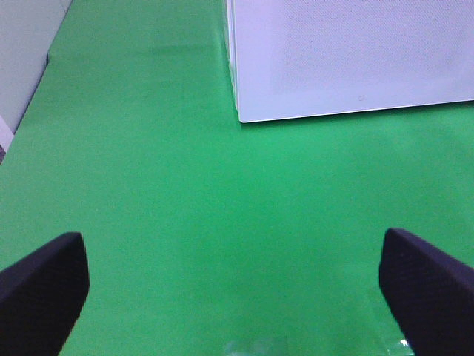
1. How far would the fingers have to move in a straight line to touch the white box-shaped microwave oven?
About 42 cm
